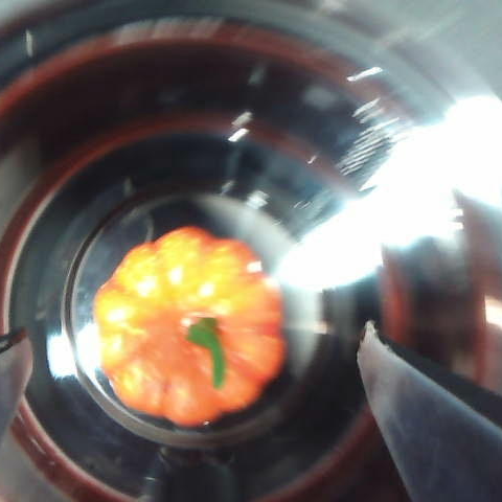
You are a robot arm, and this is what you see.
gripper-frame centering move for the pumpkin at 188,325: Left by 0.3 centimetres, down by 2.6 centimetres.
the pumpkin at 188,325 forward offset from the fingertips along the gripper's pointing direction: 5.3 centimetres.
